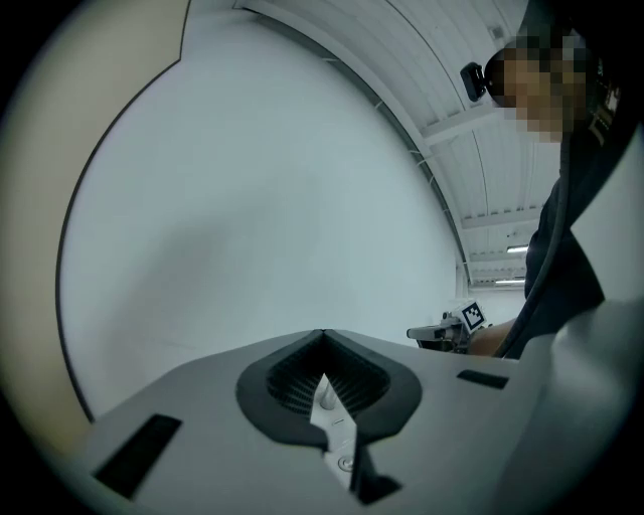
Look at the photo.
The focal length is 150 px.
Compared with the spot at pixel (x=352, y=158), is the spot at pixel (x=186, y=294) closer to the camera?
Yes.
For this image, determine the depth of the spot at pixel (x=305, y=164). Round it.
51 cm.
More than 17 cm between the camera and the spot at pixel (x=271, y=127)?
Yes.
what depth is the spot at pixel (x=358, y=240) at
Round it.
65 cm.
